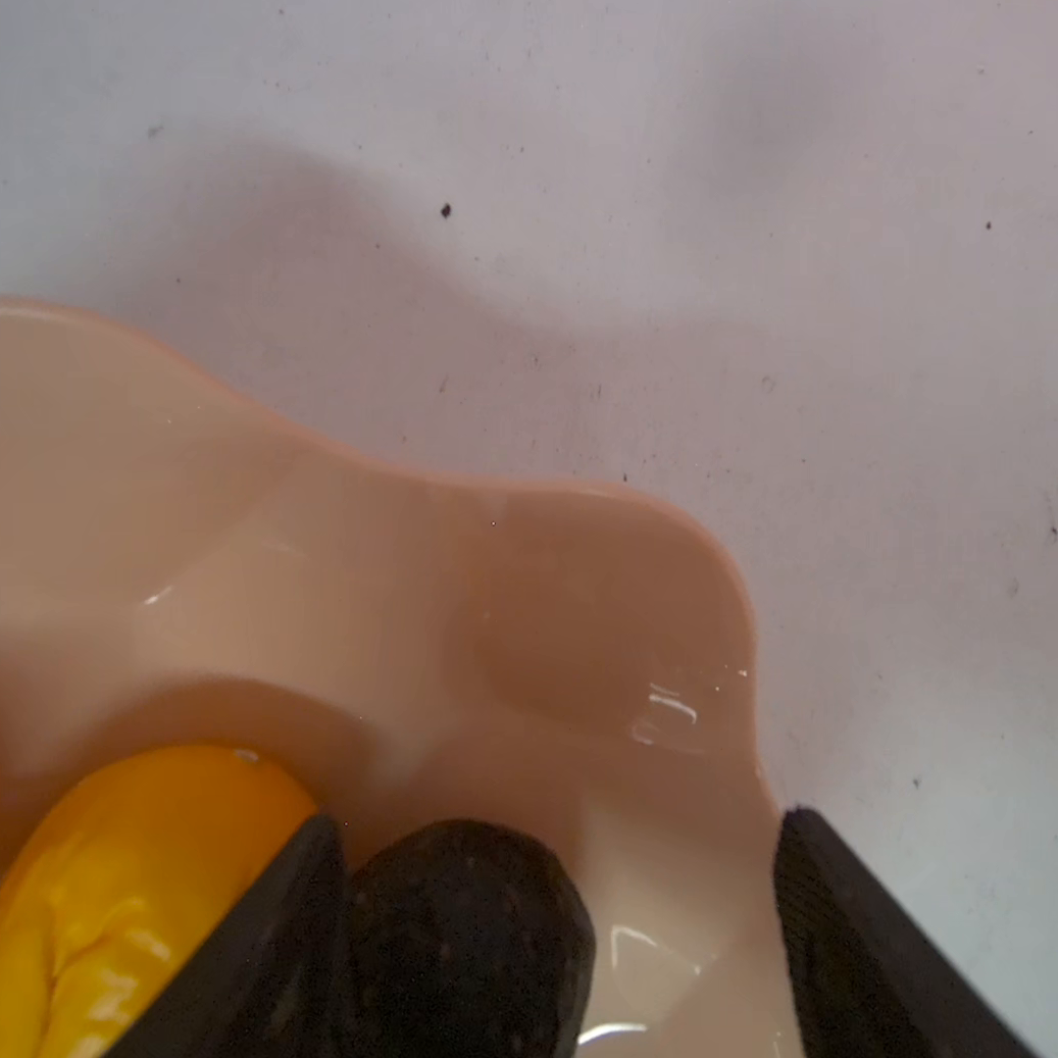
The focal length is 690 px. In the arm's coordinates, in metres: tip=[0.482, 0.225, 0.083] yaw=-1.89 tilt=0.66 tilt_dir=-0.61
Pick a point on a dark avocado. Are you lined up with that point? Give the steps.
Dark avocado: pixel (467, 933)
Spot straight below the gripper: (495, 754)
Error right in the image ≈ -0.010 m
Error up in the image ≈ -0.016 m
Image right, in the arm's axes = (cos(yaw), sin(yaw)) = (cos(-1.89), sin(-1.89)) = (-0.314, -0.949)
Image up, in the arm's axes = (-sin(yaw), cos(yaw)) = (0.949, -0.314)
Move = error right × image right + error up × image up = -0.010 × (-0.314, -0.949) + (-0.016) × (0.949, -0.314) = (-0.012, 0.015) m
New position = tip + move = (0.482, 0.225) + (-0.012, 0.015) = (0.470, 0.240) m
Length of the move = √((-0.012)² + 0.015²) = 0.019 m
Lined up (within 0.02 m)? 0.019 < 0.02, so yes
